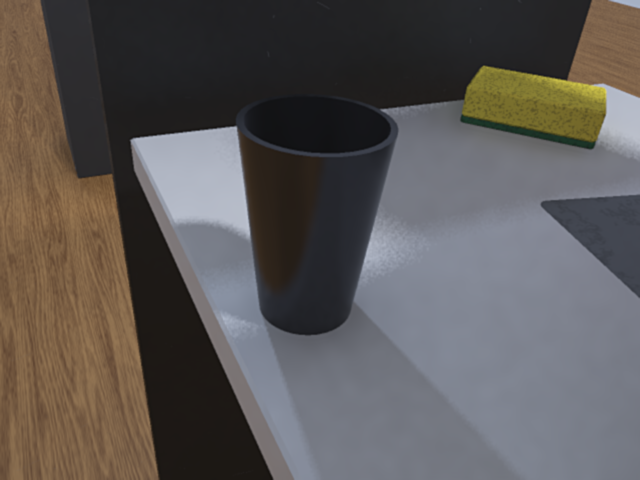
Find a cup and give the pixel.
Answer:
[312, 202]

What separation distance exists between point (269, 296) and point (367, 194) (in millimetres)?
69

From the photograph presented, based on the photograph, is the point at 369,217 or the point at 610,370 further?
the point at 610,370

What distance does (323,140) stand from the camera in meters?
0.264

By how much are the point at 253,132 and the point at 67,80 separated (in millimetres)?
1543

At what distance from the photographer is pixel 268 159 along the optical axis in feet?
0.687

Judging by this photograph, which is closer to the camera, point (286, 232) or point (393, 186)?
point (286, 232)

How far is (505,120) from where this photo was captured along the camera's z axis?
1.601ft

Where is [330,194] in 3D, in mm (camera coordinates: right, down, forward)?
(4, -17, 214)

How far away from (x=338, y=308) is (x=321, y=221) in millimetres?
55

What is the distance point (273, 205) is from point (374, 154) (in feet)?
0.145

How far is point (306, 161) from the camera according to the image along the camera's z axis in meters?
0.204

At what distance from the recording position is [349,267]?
0.245 meters

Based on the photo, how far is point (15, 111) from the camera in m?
2.134

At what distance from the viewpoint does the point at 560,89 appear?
19.54 inches

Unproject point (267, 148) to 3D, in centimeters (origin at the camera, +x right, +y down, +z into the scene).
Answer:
(-1.9, -3.3, 20.7)

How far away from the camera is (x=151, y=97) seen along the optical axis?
0.480 m

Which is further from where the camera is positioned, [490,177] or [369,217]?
[490,177]
